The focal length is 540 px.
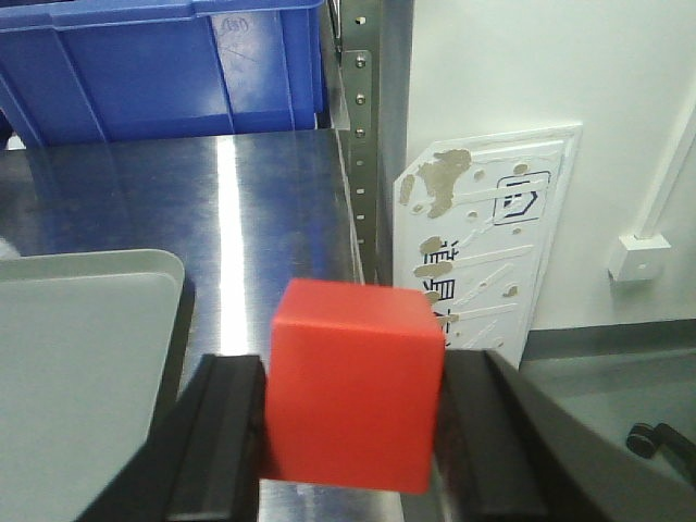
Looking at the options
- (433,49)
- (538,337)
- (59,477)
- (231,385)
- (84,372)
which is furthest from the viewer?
(538,337)

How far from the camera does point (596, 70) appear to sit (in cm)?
80.2

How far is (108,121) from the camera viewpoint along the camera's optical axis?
0.567 meters

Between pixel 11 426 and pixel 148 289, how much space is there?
117 millimetres

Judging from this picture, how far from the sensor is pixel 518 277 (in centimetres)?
103.9

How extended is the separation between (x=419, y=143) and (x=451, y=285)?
1.000ft

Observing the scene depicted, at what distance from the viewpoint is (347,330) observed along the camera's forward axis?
9.7 cm

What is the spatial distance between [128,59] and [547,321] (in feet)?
3.207

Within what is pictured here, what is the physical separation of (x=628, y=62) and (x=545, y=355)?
27.85 inches

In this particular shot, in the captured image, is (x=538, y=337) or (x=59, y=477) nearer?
(x=59, y=477)

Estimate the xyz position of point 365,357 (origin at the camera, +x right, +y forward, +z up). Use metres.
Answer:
(0.003, 0.098, -0.021)

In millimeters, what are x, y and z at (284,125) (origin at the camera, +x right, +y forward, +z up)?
(-71, 593, 129)

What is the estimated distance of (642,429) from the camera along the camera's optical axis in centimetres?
114.4

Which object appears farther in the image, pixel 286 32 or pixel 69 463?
pixel 286 32

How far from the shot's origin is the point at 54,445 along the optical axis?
301 mm

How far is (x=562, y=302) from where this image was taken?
1139mm

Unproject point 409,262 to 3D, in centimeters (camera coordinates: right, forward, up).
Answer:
(10.8, 96.3, -3.5)

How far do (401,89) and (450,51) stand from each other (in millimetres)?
87

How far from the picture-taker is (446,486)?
9.5cm

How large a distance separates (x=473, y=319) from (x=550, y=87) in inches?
18.60

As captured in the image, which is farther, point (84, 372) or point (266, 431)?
point (84, 372)

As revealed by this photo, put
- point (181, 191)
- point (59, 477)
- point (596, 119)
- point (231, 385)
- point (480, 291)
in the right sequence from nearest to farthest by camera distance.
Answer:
point (231, 385) → point (59, 477) → point (181, 191) → point (596, 119) → point (480, 291)

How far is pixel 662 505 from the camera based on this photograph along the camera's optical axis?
0.063m
